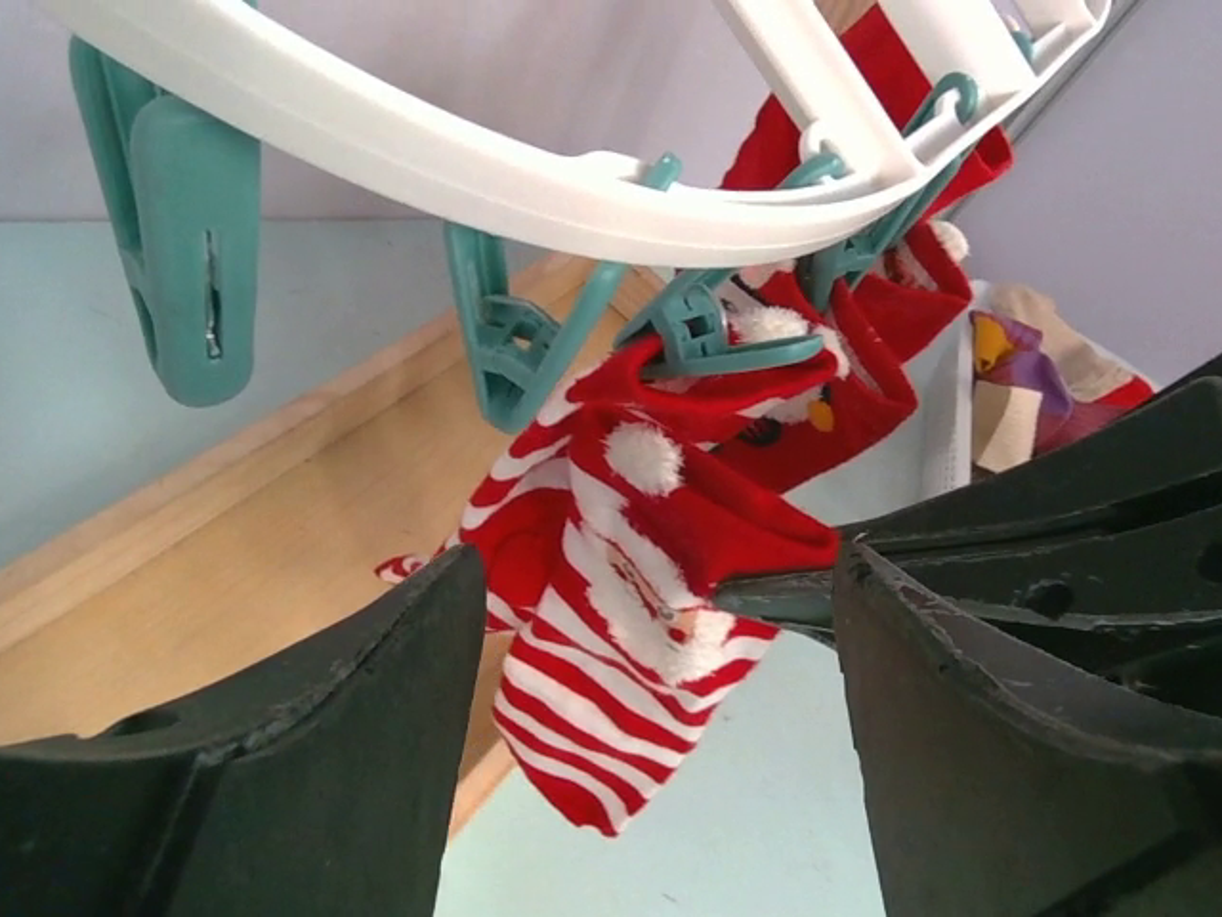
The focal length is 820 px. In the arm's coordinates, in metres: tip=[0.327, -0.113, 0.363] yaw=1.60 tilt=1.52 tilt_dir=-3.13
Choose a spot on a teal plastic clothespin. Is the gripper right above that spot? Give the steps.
Teal plastic clothespin: at (176, 161)
Going straight down, the gripper lands at: (394, 884)
Gap right in the image ≈ -0.088 m
Gap up in the image ≈ 0.033 m
Image right, in the arm's axes = (cos(yaw), sin(yaw)) = (cos(1.60), sin(1.60)) = (-0.029, 1.000)
Image up, in the arm's axes = (-sin(yaw), cos(yaw)) = (-1.000, -0.029)
Move = gap right × image right + gap up × image up = -0.088 × (-0.029, 1.000) + 0.033 × (-1.000, -0.029) = (-0.030, -0.089) m
Goal = tip + move = (0.327, -0.113) + (-0.030, -0.089) = (0.297, -0.202) m
Length of the move = √((-0.030)² + (-0.089)²) = 0.094 m
Lined up (within 0.02 m)? 0.094 ≥ 0.02, so no
